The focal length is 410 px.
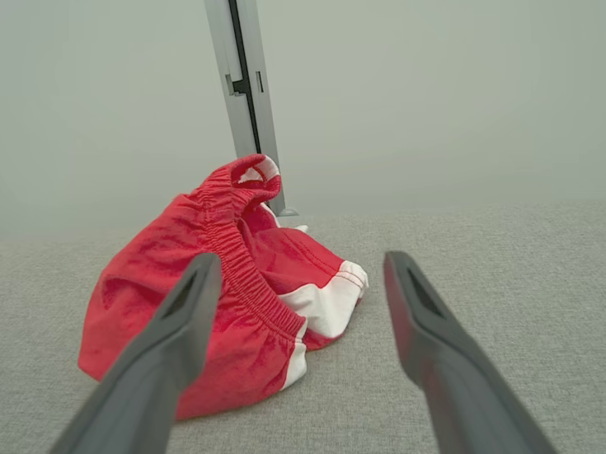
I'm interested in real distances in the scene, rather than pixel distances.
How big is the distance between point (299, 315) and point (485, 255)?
189 millimetres

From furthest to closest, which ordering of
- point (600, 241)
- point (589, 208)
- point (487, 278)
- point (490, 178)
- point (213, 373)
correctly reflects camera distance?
1. point (490, 178)
2. point (589, 208)
3. point (600, 241)
4. point (487, 278)
5. point (213, 373)

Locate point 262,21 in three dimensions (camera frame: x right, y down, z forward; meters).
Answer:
(-0.065, -0.334, 0.662)

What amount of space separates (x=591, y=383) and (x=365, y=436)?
0.136 m

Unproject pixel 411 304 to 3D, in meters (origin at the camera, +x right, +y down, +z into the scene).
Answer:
(0.024, 0.017, 0.089)

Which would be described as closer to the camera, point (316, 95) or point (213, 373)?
point (213, 373)

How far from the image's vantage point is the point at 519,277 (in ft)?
1.088

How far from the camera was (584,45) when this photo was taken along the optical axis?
63.7 centimetres

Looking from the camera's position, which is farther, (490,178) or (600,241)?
(490,178)

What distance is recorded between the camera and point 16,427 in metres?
0.249

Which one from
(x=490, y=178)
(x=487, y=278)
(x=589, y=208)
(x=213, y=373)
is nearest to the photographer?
(x=213, y=373)

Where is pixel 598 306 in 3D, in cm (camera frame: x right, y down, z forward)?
(20.9, 5.6, 29.3)

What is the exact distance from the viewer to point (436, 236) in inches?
15.85

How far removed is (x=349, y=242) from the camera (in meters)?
0.408

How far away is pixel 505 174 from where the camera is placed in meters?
0.740

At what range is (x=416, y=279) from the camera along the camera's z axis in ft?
0.316

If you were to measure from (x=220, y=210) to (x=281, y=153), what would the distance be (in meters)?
0.533

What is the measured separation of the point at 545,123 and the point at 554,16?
0.164 m

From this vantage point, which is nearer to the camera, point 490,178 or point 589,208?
point 589,208

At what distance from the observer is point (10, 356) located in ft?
1.006

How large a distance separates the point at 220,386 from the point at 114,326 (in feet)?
0.228

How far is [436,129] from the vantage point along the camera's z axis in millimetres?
714

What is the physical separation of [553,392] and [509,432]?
21.7 centimetres
